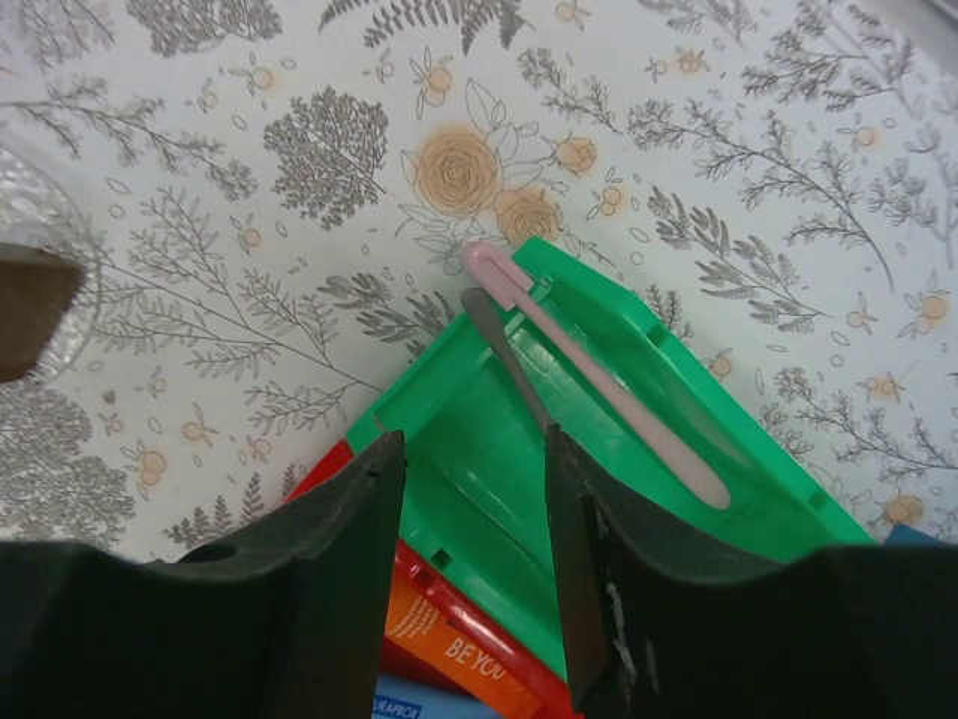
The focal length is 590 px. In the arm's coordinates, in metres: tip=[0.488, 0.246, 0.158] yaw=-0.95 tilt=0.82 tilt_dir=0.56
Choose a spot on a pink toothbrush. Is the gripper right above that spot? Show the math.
Pink toothbrush: pixel (487, 261)
Going straight down, the gripper lands at: (461, 390)
Gap right in the image ~ 0.008 m
Gap up in the image ~ 0.054 m
Image right, in the arm's axes = (cos(yaw), sin(yaw)) = (cos(-0.95), sin(-0.95)) = (0.582, -0.813)
Image up, in the arm's axes = (-sin(yaw), cos(yaw)) = (0.813, 0.582)
Move = gap right * image right + gap up * image up = 0.008 * (0.582, -0.813) + 0.054 * (0.813, 0.582) = (0.049, 0.025) m
New position = tip + move = (0.488, 0.246) + (0.049, 0.025) = (0.537, 0.271) m
Distance to move = sqrt(0.049**2 + 0.025**2) = 0.055 m
Lined up (within 0.02 m)? 0.055 >= 0.02, so no
